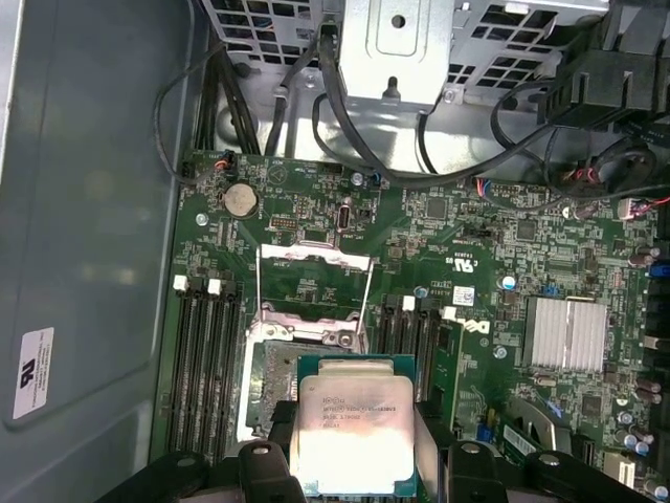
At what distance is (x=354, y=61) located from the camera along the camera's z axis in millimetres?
182

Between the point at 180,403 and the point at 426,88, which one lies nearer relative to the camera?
the point at 426,88

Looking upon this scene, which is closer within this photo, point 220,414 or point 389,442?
point 389,442

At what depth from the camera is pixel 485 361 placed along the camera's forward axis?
10.20 inches

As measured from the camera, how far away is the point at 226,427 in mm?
256

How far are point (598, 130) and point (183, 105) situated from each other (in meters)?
0.239

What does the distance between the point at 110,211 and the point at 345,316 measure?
143 millimetres

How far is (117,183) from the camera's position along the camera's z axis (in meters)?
0.188

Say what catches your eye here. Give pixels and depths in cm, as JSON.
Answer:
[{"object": "finned heat sink", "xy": [565, 333], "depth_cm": 24.9}, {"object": "cpu cover", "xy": [314, 274], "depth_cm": 26.0}]

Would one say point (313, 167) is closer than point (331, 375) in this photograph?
No

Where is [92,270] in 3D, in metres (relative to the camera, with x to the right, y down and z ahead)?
(-0.102, 0.006, 0.176)

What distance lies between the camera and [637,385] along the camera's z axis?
0.847 ft

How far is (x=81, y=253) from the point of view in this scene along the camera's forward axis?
0.164m

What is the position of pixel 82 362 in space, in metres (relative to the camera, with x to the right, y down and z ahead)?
(-0.109, 0.046, 0.179)

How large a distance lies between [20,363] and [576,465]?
0.566ft

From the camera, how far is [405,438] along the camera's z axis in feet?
0.498

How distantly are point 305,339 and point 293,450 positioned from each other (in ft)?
0.412

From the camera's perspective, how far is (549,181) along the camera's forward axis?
253mm
